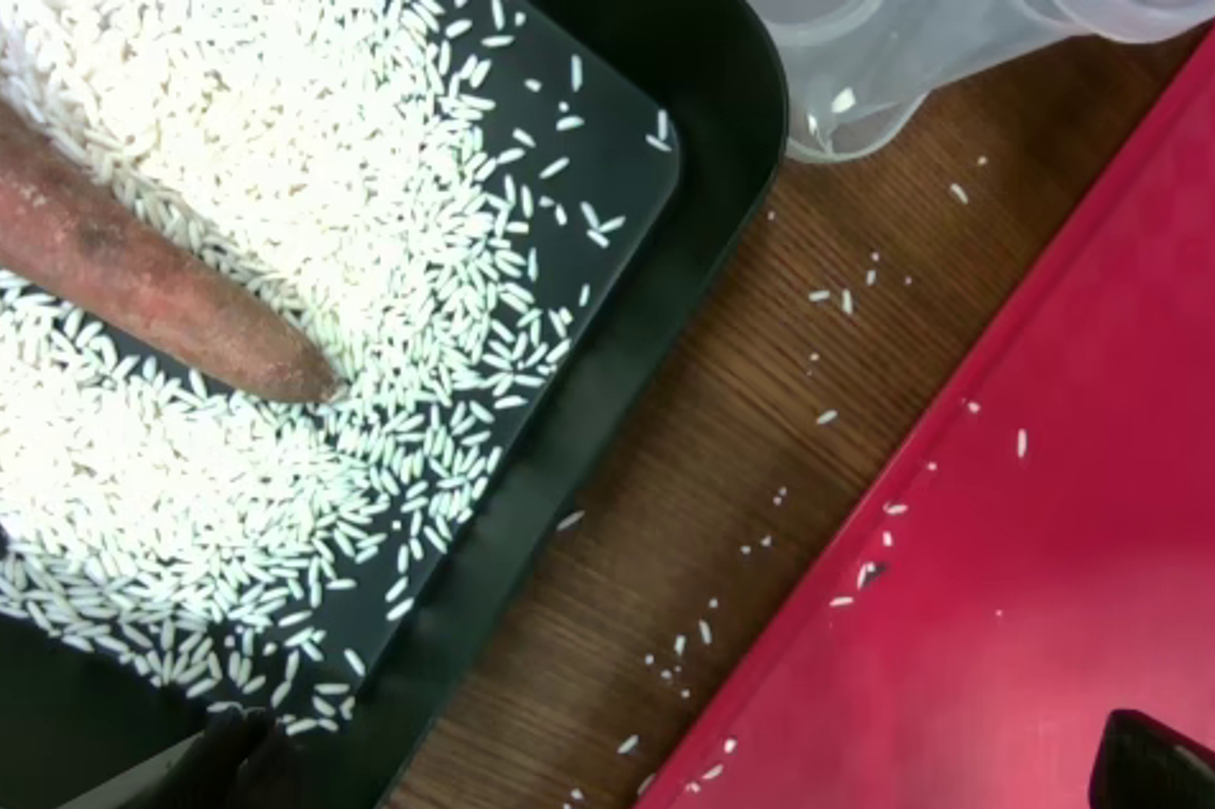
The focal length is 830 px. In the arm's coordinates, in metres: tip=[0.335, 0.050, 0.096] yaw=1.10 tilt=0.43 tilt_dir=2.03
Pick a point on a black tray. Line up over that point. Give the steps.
Black tray: pixel (19, 718)
Going straight down, the gripper lands at: (574, 552)
Offset right in the picture ≈ -0.108 m
Offset up in the picture ≈ -0.022 m
Picture right, in the arm's axes = (cos(yaw), sin(yaw)) = (cos(1.10), sin(1.10)) = (0.454, 0.891)
Picture up, in the arm's axes = (-sin(yaw), cos(yaw)) = (-0.891, 0.454)
Move = offset right × picture right + offset up × picture up = -0.108 × (0.454, 0.891) + (-0.022) × (-0.891, 0.454) = (-0.029, -0.106) m
New position = tip + move = (0.335, 0.050) + (-0.029, -0.106) = (0.306, -0.056) m
Distance to move = √((-0.029)² + (-0.106)²) = 0.110 m
Lined up already (within 0.02 m)? 0.110 ≥ 0.02, so no
